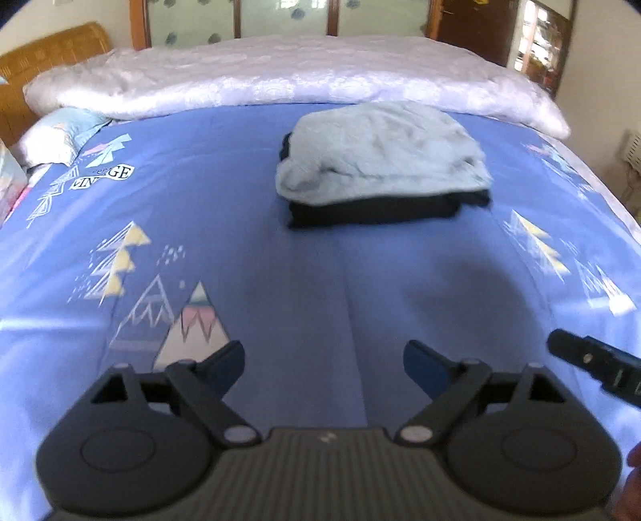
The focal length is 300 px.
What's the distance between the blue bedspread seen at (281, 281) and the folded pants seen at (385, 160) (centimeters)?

19.7 centimeters

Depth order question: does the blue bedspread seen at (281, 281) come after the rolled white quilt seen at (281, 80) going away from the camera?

Nope

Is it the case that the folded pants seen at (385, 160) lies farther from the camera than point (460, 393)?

Yep

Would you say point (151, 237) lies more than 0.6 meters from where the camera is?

Nope

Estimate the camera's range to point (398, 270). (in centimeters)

32.6 centimeters

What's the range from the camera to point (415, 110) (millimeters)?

412 millimeters

